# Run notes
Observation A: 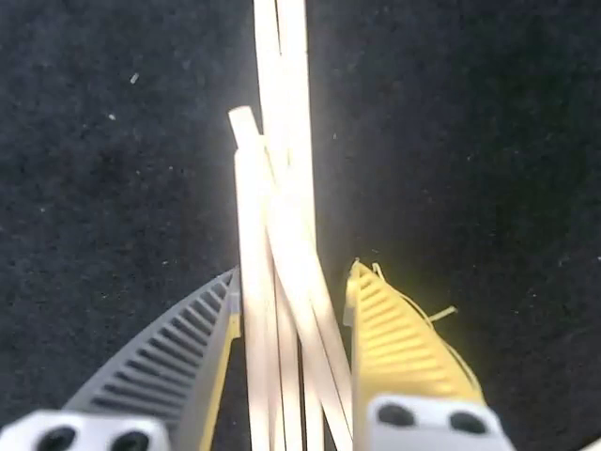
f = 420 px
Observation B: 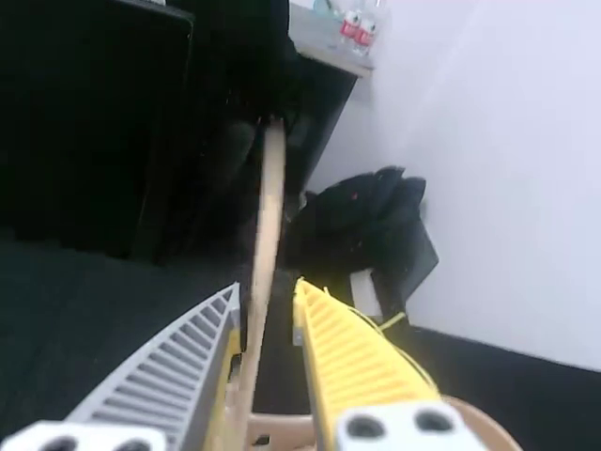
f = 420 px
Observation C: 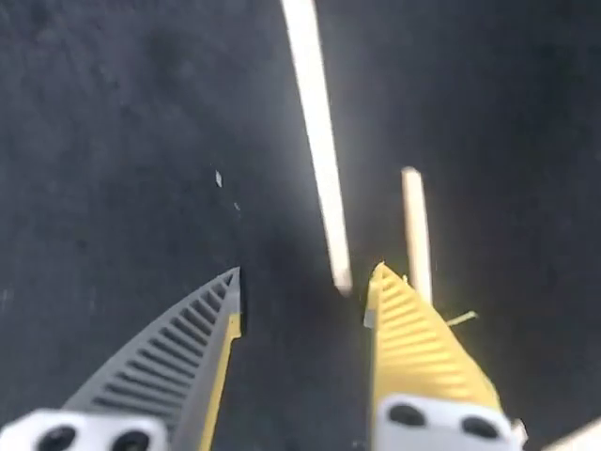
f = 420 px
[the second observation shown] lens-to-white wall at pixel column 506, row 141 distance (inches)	27.0
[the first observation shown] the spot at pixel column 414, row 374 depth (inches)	3.5
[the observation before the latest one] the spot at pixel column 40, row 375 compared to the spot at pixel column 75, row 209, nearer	spot at pixel column 40, row 375
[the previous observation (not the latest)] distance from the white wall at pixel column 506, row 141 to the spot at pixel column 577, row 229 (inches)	7.9
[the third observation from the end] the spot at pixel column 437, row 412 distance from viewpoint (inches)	3.0
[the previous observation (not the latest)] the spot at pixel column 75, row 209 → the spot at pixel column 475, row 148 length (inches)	26.0
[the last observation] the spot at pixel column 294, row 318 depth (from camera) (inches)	6.3
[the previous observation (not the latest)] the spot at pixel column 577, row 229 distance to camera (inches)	21.4
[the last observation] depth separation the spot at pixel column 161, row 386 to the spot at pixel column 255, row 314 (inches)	2.8
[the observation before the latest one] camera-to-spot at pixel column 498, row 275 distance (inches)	25.6
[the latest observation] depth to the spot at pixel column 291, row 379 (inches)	7.1
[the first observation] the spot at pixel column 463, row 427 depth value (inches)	3.0
